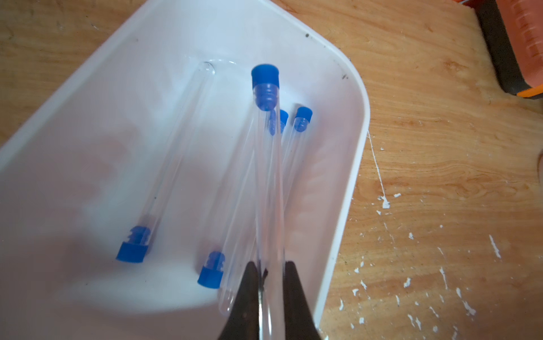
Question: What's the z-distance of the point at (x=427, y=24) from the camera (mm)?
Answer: 322 millimeters

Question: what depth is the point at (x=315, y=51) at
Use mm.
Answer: 158 millimeters

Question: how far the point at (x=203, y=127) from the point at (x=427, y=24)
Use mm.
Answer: 406 millimeters

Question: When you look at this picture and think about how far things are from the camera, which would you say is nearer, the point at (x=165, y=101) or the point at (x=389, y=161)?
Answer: the point at (x=165, y=101)

